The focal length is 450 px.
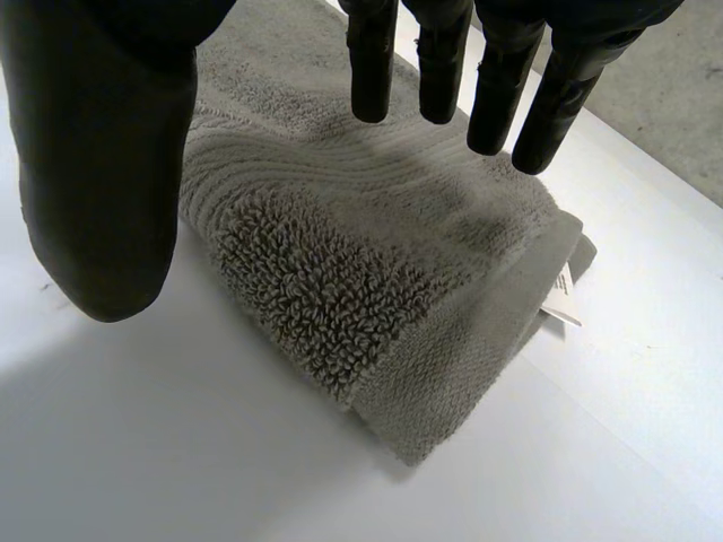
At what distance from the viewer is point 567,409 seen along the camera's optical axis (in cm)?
16.8

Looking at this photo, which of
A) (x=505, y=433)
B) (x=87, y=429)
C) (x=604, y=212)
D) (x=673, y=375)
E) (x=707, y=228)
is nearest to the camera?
(x=87, y=429)

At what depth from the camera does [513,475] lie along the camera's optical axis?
5.68 inches

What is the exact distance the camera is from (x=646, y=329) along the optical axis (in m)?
0.225

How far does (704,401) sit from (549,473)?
0.115 metres

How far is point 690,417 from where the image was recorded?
0.634ft

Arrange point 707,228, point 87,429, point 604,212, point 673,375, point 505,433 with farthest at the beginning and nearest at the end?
point 707,228
point 604,212
point 673,375
point 505,433
point 87,429

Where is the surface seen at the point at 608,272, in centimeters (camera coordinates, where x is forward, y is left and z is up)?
(25.0, -14.2, -0.3)

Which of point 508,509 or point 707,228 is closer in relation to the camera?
point 508,509

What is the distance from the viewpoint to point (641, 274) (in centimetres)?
26.8

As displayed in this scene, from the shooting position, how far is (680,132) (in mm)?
547

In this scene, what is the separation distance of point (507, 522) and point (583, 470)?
39mm

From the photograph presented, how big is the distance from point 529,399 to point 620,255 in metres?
0.159

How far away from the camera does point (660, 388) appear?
19.8cm

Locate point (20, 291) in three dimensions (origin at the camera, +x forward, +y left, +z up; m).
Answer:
(0.131, 0.100, -0.007)

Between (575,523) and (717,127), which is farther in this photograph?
(717,127)

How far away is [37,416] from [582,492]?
0.540 ft

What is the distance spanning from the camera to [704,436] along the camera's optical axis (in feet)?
0.620

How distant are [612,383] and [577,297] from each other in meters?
0.046

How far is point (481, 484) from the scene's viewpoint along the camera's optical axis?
139 millimetres

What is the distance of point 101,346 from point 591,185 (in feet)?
1.169

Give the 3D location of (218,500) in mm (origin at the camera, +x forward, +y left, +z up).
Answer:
(115, 36, -61)

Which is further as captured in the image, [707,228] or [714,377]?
[707,228]
